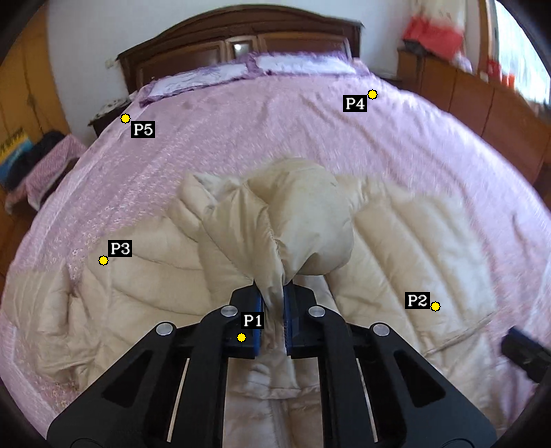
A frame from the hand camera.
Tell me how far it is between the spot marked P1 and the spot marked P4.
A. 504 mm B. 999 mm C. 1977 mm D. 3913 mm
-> B.
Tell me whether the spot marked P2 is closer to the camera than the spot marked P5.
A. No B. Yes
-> B.
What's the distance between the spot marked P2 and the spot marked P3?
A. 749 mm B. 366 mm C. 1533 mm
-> B.
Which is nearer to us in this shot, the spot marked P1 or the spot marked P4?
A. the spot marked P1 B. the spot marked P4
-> A.
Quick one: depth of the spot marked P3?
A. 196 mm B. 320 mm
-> A.
